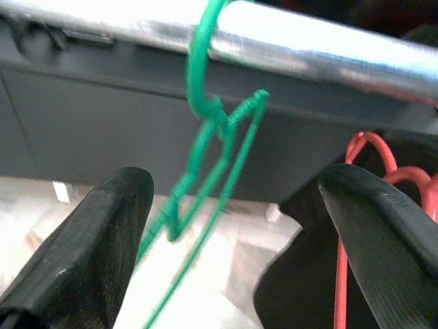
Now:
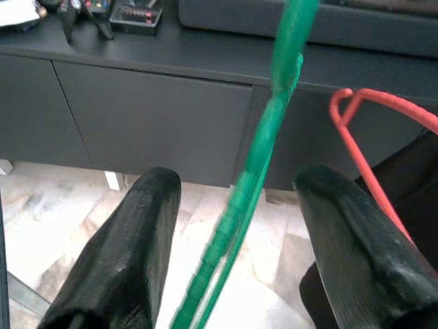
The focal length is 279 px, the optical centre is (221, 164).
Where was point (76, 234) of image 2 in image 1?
[18, 250]
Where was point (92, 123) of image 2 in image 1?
[41, 132]
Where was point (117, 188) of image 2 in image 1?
[66, 200]
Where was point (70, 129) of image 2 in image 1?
[17, 138]
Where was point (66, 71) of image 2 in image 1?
[15, 79]
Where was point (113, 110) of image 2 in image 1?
[65, 120]
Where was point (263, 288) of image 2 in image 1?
[217, 295]
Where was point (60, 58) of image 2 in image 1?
[9, 66]
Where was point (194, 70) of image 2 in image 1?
[147, 84]
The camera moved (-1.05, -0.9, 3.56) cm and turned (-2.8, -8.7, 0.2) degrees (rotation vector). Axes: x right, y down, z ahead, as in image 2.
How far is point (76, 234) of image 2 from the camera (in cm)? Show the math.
In image 1: (18, 250)
Lens distortion: small
Corrected for the turn = (18, 250) rotated by (2.8, 8.7, -0.2) degrees = (79, 229)
Parallax in y = 229 - 234 = -5 px, too small to triangulate
Depth by eye ≈ 84.4 cm
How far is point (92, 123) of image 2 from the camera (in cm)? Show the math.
In image 1: (41, 132)
Lens distortion: small
Corrected for the turn = (41, 132) rotated by (2.8, 8.7, -0.2) degrees = (95, 122)
Parallax in x = 95 - 92 = 3 px, too small to triangulate
Depth by eye ≈ 60.0 cm
